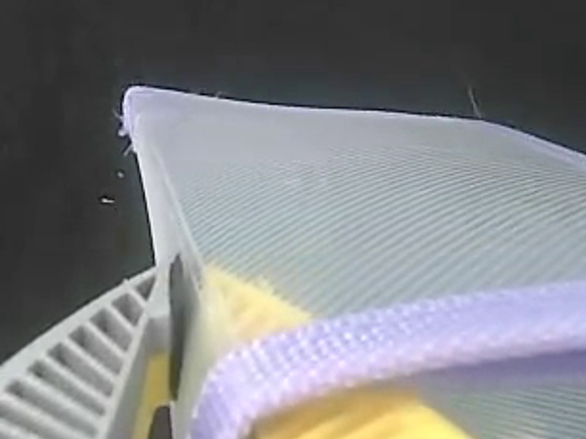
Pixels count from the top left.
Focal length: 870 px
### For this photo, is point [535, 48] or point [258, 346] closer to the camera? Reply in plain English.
Point [258, 346] is closer.

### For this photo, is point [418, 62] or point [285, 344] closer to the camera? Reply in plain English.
Point [285, 344] is closer.

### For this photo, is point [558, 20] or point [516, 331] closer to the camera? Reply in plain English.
Point [516, 331] is closer.

